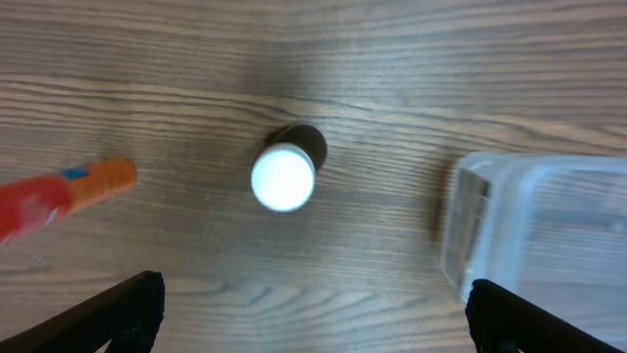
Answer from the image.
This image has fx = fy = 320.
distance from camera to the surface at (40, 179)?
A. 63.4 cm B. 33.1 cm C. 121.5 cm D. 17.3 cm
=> D
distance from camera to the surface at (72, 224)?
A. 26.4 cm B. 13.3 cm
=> A
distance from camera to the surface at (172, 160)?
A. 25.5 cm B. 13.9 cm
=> A
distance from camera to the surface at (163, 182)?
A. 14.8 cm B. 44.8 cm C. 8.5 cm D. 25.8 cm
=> D
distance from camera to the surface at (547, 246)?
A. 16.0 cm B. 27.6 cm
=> B
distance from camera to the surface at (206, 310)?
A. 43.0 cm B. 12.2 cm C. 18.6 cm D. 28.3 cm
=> D
